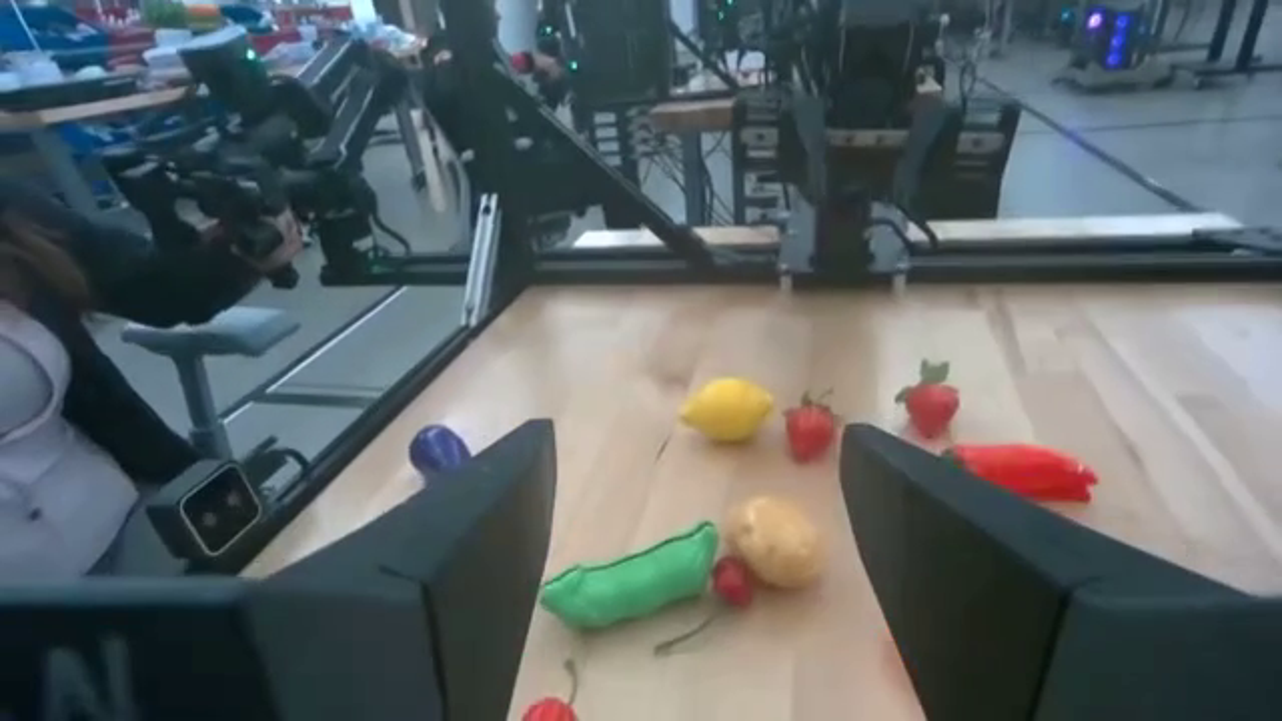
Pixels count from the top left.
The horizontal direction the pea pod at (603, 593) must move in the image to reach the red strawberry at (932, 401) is right.
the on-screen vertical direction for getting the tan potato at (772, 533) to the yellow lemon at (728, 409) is up
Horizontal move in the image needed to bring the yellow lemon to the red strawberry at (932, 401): right.
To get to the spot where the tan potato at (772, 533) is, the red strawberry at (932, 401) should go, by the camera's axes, 127 mm to the left, 59 mm down and 101 mm back.
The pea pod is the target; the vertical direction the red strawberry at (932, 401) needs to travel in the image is down.
